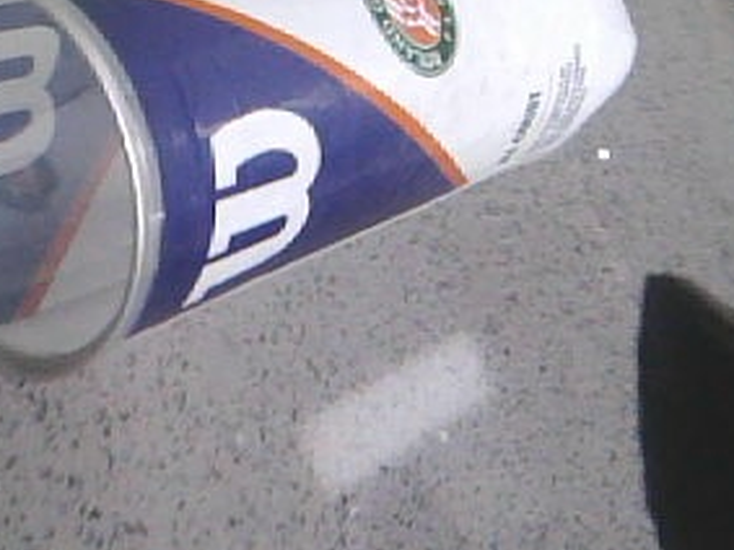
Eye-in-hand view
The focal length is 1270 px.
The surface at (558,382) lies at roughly 40.0 cm from the camera.
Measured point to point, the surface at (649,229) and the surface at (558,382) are 9.5 cm apart.
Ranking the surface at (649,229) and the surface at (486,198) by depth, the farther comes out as the surface at (649,229).
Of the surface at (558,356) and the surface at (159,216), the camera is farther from the surface at (558,356).
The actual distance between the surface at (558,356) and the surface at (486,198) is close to 5.2 cm.
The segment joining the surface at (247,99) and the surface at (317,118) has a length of 1.9 cm.
